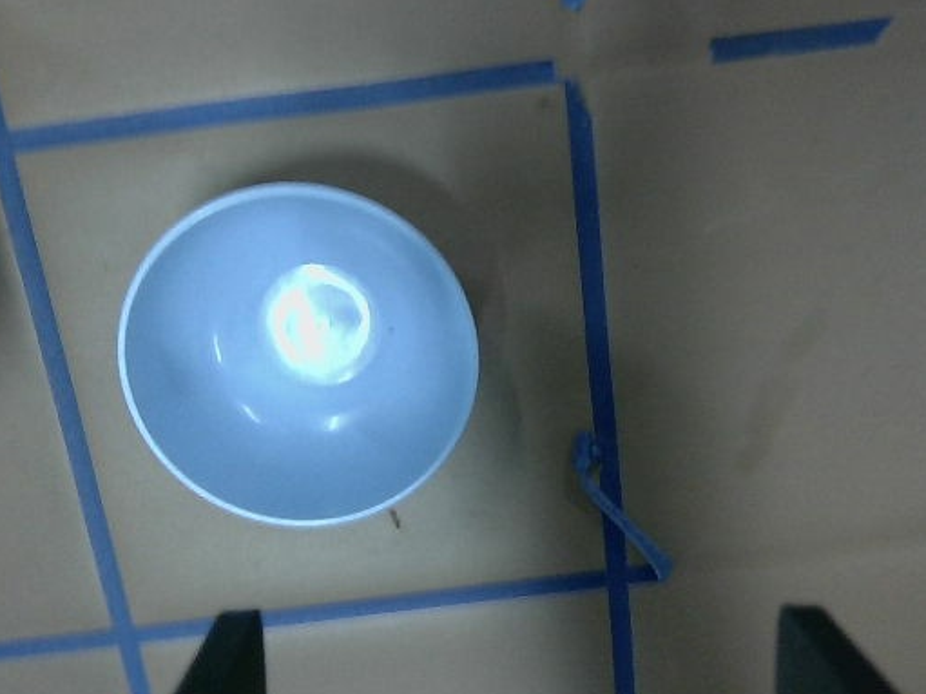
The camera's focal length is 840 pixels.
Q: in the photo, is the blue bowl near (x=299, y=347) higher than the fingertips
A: yes
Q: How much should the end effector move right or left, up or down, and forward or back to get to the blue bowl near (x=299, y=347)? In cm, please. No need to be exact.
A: 8 cm to the left, 2 cm up, 22 cm forward
